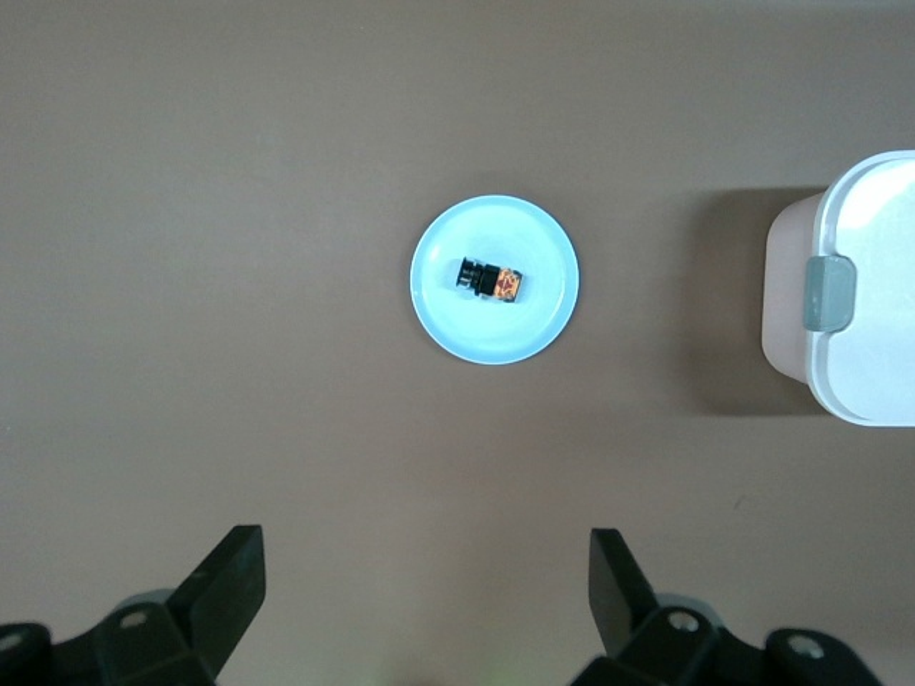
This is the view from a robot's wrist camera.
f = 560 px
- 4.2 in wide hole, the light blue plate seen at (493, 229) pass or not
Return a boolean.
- false
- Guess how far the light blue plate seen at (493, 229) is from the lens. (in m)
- Maybe 0.615 m.
